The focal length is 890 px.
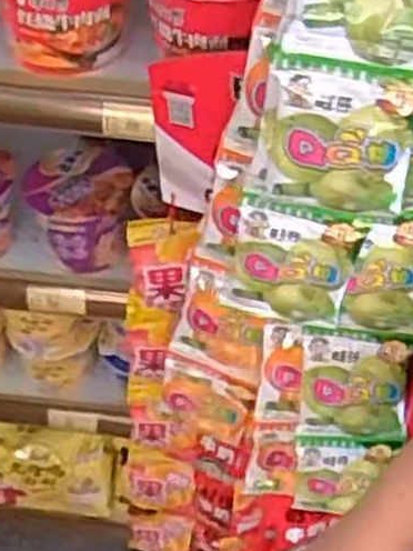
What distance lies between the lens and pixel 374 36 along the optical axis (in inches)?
19.22

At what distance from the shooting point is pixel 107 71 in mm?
757

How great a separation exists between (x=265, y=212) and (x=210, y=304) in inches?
6.58

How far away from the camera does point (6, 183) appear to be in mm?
894

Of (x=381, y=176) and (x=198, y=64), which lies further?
(x=198, y=64)

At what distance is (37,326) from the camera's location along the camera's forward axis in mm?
1009

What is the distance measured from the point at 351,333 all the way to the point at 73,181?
342mm

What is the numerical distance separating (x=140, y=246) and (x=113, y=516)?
0.634 meters

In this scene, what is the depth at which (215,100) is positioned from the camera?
69.1 centimetres

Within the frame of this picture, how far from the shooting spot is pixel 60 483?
4.195 ft

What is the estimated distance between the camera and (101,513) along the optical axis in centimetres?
132.5

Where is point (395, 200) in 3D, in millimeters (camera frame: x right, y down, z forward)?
(118, -47, 548)

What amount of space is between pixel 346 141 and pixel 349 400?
0.273m

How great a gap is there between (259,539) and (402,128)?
2.083 ft

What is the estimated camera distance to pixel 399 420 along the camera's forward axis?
0.736 metres

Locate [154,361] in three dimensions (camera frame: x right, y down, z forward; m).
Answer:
(-0.054, 0.089, 0.957)

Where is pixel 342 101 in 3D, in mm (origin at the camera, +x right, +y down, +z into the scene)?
(79, -101, 508)

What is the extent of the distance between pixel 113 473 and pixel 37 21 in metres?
0.752

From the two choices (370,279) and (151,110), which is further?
(151,110)

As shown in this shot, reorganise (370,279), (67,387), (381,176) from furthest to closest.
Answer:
(67,387), (370,279), (381,176)

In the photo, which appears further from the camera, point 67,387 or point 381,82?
point 67,387

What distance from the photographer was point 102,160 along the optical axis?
0.911 metres

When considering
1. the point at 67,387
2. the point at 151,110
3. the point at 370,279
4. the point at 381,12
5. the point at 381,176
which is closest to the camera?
the point at 381,12
